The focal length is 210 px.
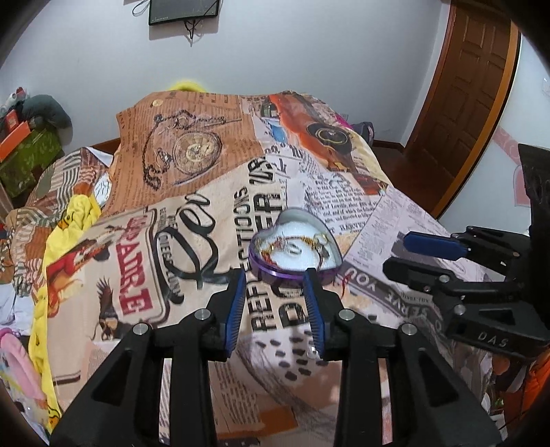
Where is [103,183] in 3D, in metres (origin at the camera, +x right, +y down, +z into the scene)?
(-0.497, -0.110, 0.455)

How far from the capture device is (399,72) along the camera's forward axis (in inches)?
48.91

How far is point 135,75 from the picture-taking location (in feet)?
2.72

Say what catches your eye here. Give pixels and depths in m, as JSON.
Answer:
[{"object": "heart-shaped tin", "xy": [296, 272], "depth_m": 0.201}]

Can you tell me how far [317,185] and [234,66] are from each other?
1.18 meters

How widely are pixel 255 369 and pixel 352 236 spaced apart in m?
0.21

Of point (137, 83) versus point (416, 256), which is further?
point (137, 83)

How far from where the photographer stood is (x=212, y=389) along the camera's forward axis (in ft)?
0.43

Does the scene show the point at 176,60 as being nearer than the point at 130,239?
No

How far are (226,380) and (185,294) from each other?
105 millimetres

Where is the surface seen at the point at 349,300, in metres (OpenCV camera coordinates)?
(0.082, 0.087, 0.211)

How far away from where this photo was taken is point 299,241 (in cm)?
24.1

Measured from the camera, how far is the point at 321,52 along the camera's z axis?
3.497 feet

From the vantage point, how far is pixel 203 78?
3.386ft

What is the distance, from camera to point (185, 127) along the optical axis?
1.591 feet

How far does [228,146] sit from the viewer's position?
0.47 m

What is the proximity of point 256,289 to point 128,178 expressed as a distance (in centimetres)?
44.9

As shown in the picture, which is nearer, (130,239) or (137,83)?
(130,239)
